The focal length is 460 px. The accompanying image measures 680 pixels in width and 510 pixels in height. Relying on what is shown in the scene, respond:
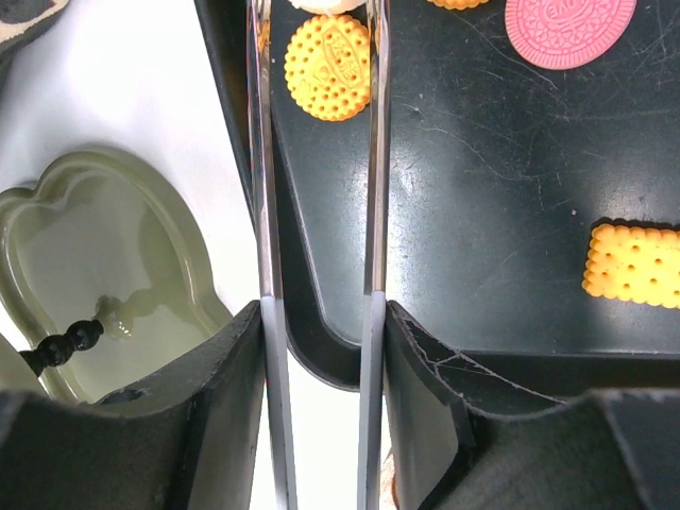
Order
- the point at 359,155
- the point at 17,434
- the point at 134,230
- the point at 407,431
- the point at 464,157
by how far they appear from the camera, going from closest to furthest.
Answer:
the point at 17,434 → the point at 407,431 → the point at 464,157 → the point at 359,155 → the point at 134,230

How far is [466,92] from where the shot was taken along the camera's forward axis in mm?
207

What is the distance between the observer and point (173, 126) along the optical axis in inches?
11.11

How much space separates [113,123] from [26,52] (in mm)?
89

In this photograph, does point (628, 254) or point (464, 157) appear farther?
point (464, 157)

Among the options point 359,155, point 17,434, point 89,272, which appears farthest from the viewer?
point 89,272

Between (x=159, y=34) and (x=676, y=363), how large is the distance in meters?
0.315

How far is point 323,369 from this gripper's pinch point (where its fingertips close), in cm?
12.9

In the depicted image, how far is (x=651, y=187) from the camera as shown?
0.190 m

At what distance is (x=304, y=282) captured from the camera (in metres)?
0.272

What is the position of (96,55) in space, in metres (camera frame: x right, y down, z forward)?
(-0.157, -0.128, 0.289)

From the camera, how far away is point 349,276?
0.265 meters

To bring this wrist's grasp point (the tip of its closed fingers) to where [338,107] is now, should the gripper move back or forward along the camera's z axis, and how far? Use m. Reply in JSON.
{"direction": "forward", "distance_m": 0.071}

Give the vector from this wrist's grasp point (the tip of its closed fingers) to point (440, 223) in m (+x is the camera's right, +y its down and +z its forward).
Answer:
(0.056, -0.033, 0.082)

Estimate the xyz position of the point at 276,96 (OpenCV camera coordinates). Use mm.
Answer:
(-34, -85, 245)

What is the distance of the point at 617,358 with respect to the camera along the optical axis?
216 mm

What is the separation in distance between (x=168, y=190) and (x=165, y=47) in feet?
0.282

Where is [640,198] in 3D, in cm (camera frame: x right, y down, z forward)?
(12.4, -2.4, 19.3)

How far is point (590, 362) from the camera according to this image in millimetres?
220

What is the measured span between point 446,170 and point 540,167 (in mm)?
41

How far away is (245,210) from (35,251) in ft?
0.740

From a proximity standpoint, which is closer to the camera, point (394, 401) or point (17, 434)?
point (17, 434)

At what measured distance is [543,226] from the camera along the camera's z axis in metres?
0.212

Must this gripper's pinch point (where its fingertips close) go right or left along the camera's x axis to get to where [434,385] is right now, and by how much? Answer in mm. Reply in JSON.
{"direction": "right", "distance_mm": 22}

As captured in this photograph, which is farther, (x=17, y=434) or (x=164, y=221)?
(x=164, y=221)

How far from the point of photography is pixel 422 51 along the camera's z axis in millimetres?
209

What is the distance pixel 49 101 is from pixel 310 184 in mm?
214
